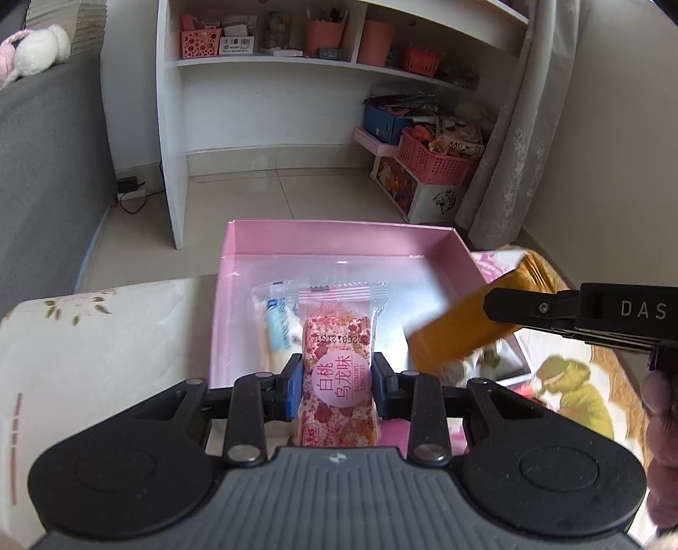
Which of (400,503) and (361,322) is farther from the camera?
(361,322)

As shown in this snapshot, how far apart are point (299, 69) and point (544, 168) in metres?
0.83

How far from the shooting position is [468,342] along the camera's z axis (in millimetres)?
171

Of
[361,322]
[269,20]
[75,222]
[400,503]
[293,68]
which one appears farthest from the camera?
[293,68]

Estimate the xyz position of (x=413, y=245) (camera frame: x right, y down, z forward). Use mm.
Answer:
(86, -34, 356)

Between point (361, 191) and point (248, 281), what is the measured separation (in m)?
0.88

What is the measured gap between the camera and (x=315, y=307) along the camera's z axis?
0.15 meters

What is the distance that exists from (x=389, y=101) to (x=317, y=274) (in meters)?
0.87

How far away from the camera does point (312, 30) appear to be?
0.70m

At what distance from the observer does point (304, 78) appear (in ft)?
2.94

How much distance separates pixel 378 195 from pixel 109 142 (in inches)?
37.11

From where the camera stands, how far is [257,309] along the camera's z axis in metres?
0.27

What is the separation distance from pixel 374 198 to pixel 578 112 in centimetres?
75.8

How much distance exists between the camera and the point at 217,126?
918 millimetres

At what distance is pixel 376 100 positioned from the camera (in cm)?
96.2

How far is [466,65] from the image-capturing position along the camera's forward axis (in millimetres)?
878

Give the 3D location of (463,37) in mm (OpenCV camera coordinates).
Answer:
(450, -870, 841)

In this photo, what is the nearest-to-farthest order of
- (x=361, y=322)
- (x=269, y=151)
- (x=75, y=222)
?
(x=361, y=322) → (x=75, y=222) → (x=269, y=151)

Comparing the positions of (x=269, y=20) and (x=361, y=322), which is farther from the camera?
(x=269, y=20)

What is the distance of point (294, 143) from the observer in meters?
1.08

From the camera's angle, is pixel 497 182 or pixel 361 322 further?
pixel 497 182

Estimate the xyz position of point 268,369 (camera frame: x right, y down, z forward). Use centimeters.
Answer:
(-5.0, 6.7, 21.4)

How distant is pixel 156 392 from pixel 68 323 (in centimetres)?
12.8
